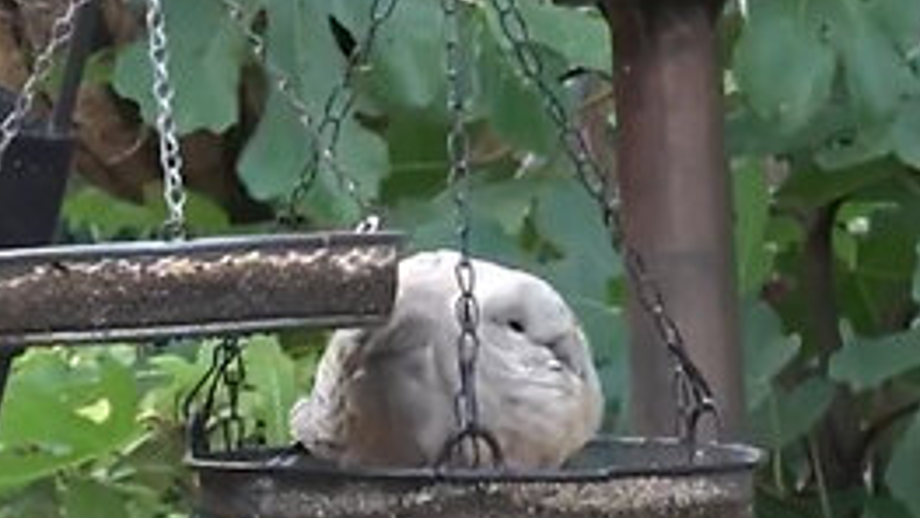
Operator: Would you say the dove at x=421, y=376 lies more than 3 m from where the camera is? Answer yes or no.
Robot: no
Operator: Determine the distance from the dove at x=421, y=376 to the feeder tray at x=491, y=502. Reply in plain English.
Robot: Looks like 0.13 m.
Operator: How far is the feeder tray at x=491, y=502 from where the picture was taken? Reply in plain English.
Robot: I'd say 1.80 m.
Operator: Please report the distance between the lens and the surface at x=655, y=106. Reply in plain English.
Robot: The camera is 2.12 m from the surface at x=655, y=106.
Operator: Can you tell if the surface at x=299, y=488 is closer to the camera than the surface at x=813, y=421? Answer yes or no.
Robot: yes
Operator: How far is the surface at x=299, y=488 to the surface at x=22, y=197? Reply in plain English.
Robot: Close to 0.28 m.
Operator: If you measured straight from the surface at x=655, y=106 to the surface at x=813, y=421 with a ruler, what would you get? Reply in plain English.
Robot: It comes to 0.77 m.
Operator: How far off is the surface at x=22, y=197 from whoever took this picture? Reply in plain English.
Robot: About 2.03 m.
